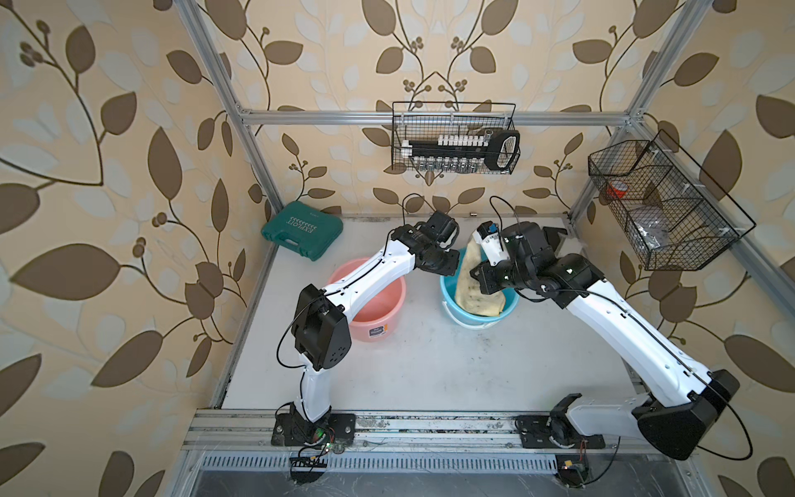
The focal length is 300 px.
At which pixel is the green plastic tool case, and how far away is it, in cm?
(310, 230), 110.9 cm
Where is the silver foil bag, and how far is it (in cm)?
(651, 222), 74.6 cm
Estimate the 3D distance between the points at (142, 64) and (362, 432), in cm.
95.0
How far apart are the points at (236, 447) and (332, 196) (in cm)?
82.4
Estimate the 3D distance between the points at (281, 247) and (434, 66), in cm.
78.5
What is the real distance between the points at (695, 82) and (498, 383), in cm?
89.7
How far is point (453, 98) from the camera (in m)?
0.91
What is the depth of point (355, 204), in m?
1.22
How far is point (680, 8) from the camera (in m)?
0.74
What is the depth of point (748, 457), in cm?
39.8
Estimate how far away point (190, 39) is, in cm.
76.4
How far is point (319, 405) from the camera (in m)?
0.62
